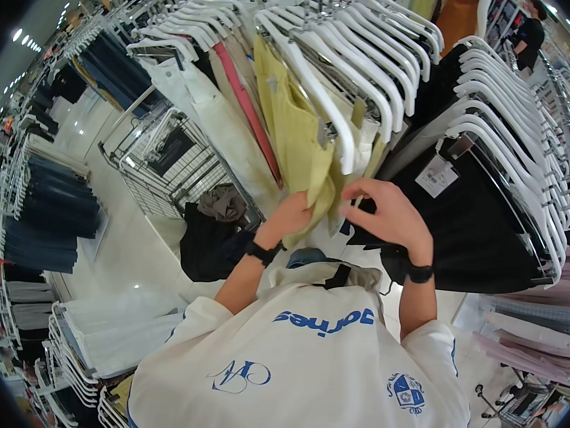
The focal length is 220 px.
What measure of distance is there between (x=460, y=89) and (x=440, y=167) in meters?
0.15

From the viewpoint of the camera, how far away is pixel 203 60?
0.36 m

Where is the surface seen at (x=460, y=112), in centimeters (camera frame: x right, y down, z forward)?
(27.8, -16.3, 23.7)

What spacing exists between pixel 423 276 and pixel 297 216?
259mm

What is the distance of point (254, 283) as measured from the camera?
0.40m

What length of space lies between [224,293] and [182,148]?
89.4cm

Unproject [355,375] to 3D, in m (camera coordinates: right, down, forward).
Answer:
(0.076, 0.180, 0.185)

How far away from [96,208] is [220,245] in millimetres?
1653

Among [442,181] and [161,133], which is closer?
[442,181]

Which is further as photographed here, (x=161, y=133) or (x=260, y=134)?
(x=161, y=133)

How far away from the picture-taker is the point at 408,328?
0.33 metres

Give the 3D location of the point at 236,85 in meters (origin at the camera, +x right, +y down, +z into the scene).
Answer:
(-0.126, -0.323, 0.476)

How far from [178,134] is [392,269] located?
1.04 metres

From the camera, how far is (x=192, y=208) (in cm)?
106.8

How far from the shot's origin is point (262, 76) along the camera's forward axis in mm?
426

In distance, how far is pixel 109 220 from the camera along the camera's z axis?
1690 millimetres

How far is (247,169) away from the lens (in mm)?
761

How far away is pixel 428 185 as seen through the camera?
35.6 cm

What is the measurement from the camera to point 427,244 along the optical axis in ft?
0.90

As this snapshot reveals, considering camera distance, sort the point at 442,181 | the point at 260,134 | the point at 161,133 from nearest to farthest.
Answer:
1. the point at 442,181
2. the point at 260,134
3. the point at 161,133

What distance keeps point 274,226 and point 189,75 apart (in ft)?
1.17

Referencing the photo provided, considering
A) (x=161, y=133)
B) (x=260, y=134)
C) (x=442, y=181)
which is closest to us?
(x=442, y=181)
